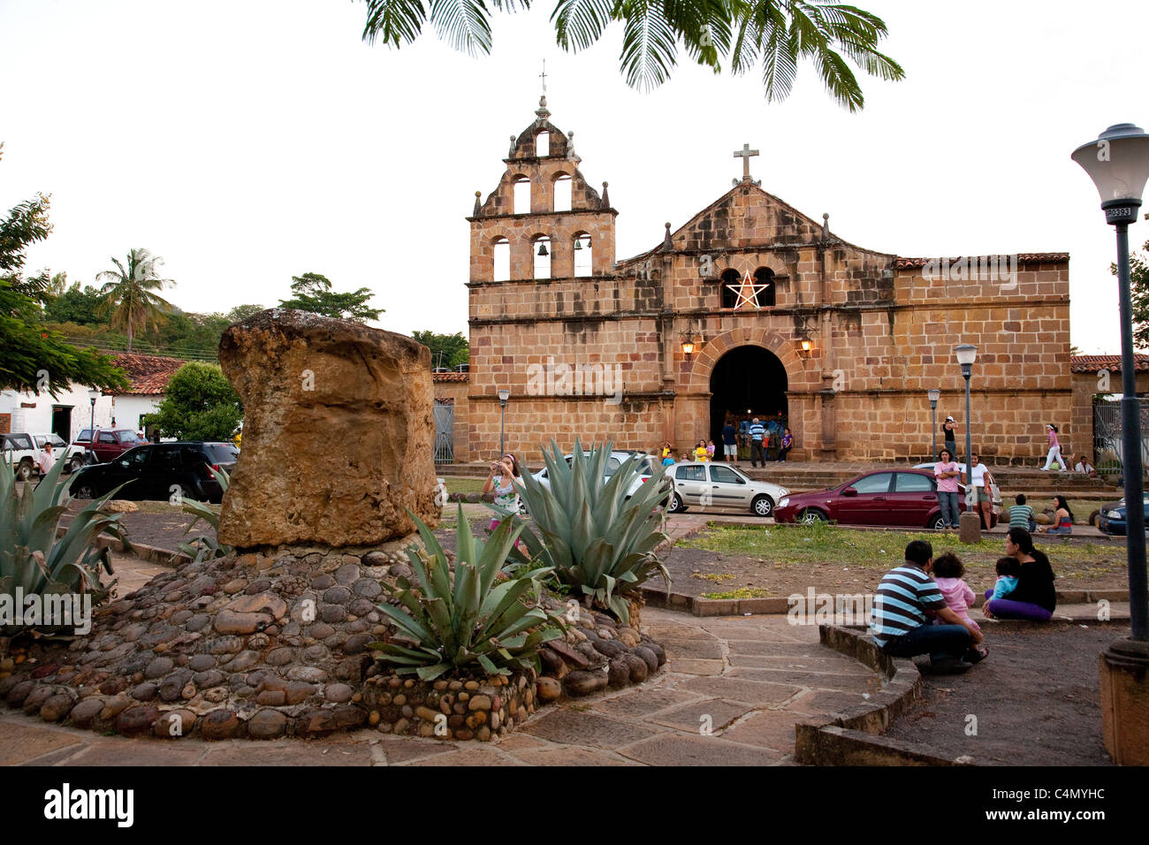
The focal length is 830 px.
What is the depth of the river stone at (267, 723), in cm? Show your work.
Endpoints: (247, 723), (287, 723)
Actual size ≈ 19.1 cm
Apparent size = 287 - 247 = 40 px
Distance = focal length × actual size / apparent size = 830 × 19.1 / 40 = 396.3 cm
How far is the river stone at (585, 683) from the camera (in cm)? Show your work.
Endpoints: (562, 684), (608, 682)
Actual size ≈ 26.7 cm
Apparent size = √((608 - 562)² + (684 - 682)²) = 46 px
Distance = focal length × actual size / apparent size = 830 × 26.7 / 46 = 481.8 cm
